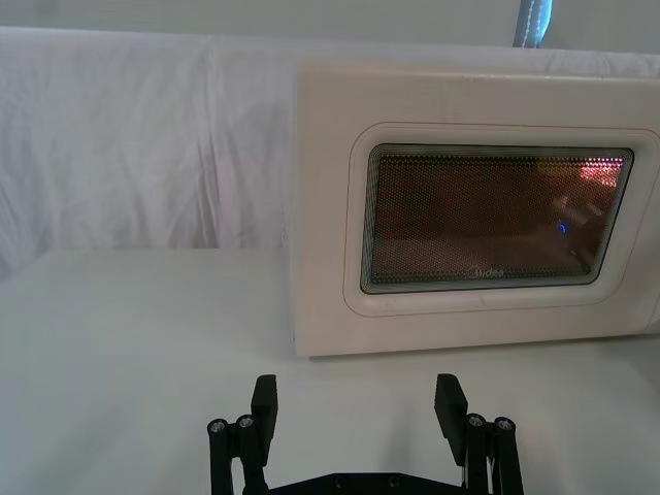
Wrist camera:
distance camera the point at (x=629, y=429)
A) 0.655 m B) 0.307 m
B
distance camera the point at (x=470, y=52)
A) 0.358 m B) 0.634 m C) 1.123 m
B
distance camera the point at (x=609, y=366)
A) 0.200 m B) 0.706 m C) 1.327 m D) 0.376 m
D
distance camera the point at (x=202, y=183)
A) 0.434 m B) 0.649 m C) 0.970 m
B
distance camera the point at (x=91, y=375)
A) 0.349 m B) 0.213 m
A
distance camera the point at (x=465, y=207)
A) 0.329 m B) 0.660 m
A
